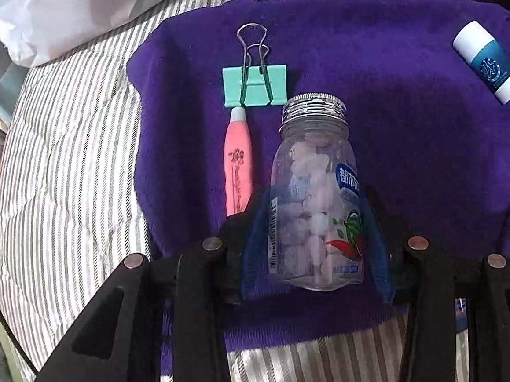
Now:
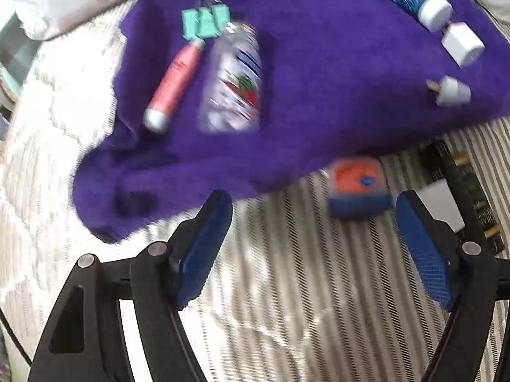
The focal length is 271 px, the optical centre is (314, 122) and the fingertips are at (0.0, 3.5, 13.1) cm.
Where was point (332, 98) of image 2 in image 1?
[412, 196]
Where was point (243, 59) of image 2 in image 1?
[344, 176]
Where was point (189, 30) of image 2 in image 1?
[230, 93]
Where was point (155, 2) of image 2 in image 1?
[177, 42]
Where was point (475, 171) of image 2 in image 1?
out of view
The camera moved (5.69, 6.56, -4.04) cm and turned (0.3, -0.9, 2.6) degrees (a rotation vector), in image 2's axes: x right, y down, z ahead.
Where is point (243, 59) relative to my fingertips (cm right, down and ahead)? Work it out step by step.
In image 1: (344, 176)
Lens distortion: small
With the camera's turn undone = (344, 176) rotated by (-0.3, 0.9, -2.6) degrees = (351, 176)
Shift in y = 176 - 59 = 117 px
Pixels from centre = 176 - 122 = 54 px
Depth = (focal length · move down - pixels from centre · move ahead) / shift = (271 · 6.56 - 54 · (-4.04)) / 117 = (1777.76 - (-218.16)) / 117 = 1995.92 / 117 = 17.1 cm
Right of the camera ≈ -4.7 cm
Down from the camera ≈ -4.2 cm
From the fingertips = (right, down, depth) - fingertips = (-4.7, -4.2, 17.1) - (0.0, 3.5, 13.1) = (-4.7, -7.7, 4.0) cm
Between the fingers? no
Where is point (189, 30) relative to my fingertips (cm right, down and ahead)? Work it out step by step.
In image 1: (230, 93)
Lens distortion: too large to triangulate
Estimated depth ≈ 21.1 cm
Right of the camera ≈ -11.0 cm
Down from the camera ≈ -8.2 cm
From the fingertips = (right, down, depth) - fingertips = (-11.0, -8.2, 21.1) - (0.0, 3.5, 13.1) = (-11.0, -11.7, 8.0) cm
Between the fingers? no
